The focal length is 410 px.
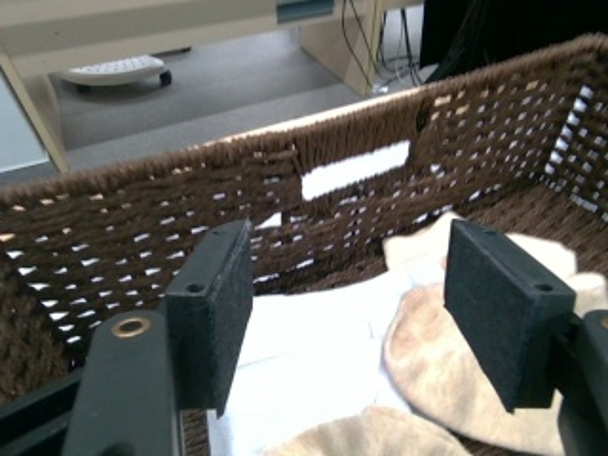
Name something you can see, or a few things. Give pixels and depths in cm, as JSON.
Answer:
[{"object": "white cloth", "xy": [314, 346], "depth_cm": 20.1}, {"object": "beige cloth", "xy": [441, 346], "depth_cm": 21.4}]

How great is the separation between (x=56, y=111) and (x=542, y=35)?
5.802 ft

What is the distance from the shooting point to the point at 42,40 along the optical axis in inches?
44.74

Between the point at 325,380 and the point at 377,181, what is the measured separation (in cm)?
12.4

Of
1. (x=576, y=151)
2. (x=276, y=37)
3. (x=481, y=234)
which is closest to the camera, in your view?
(x=481, y=234)

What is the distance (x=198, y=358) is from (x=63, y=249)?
0.482ft

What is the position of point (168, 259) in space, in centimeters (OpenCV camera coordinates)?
(-7.2, 1.7, 21.8)

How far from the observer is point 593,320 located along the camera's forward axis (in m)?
0.066

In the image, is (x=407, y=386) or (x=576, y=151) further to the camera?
(x=576, y=151)

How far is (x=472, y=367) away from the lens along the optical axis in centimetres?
20.7

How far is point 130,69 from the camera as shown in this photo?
1.671 m

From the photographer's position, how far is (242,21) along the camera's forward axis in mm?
1342

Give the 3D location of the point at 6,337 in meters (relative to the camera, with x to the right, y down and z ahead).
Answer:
(-0.111, 0.041, 0.154)

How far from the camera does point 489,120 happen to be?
0.887ft

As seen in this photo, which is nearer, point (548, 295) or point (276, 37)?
point (548, 295)

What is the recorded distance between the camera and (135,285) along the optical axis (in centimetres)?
22.0

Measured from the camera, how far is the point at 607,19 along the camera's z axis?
1149 mm

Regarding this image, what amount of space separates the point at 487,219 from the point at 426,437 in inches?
7.74
